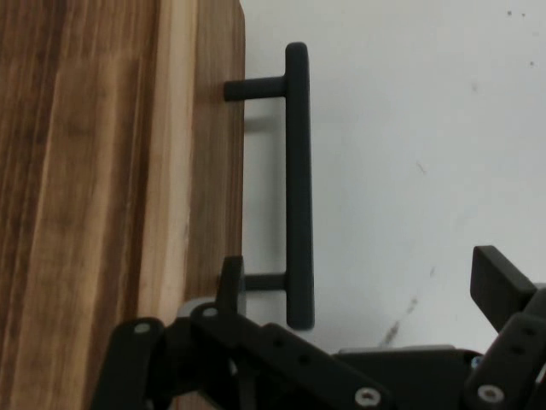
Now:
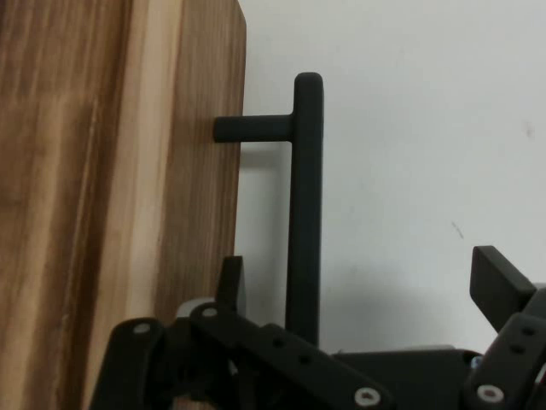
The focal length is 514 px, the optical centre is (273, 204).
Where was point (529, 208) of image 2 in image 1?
[473, 148]
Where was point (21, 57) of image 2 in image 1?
[82, 30]
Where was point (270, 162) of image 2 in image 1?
[267, 126]
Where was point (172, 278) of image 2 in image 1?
[200, 190]
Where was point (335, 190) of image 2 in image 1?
[321, 143]
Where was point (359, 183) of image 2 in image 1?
[340, 136]
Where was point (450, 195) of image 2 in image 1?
[412, 141]
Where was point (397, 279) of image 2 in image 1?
[371, 208]
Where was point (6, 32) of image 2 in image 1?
[69, 12]
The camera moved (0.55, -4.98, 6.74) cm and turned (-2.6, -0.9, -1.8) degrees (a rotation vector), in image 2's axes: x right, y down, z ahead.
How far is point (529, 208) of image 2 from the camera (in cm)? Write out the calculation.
In image 1: (473, 148)
Lens distortion: small
With the camera's turn undone = (473, 148) rotated by (2.6, 0.9, 1.8) degrees = (486, 130)
Disparity in y = 130 − 208 = -78 px
Pixels from centre = 130 − 204 = -74 px
Depth = (focal length × move down − pixels from centre × move ahead) / disparity = (514 × (-4.98) − (-74) × 6.74) / (-78) = (-2559.72 − (-498.76)) / (-78) = -2060.96 / (-78) = 26.4 cm
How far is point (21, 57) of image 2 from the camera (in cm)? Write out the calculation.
In image 1: (82, 30)
Lens distortion: small
With the camera's turn undone = (82, 30) rotated by (2.6, 0.9, 1.8) degrees = (94, -1)
Disparity in x = 94 − 21 = 73 px
Pixels from centre = 94 − 273 = -179 px
Depth = (focal length × move right − pixels from centre × move ahead) / disparity = (514 × 0.55 − (-179) × 6.74) / 73 = (282.7 − (-1206.46)) / 73 = 1489.16 / 73 = 20.4 cm
